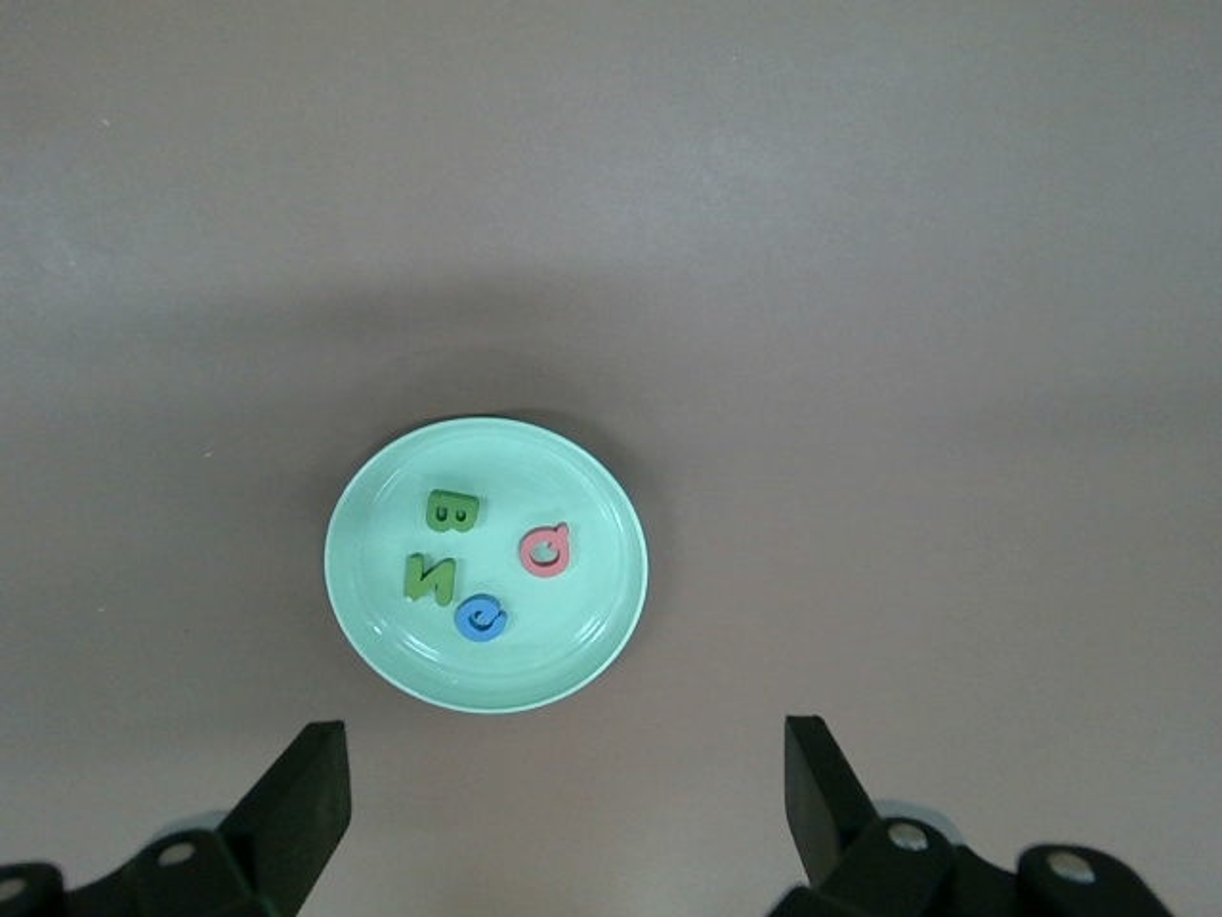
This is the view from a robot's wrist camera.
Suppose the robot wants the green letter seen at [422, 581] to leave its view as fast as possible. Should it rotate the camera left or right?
Right

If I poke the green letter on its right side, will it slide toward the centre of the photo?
No

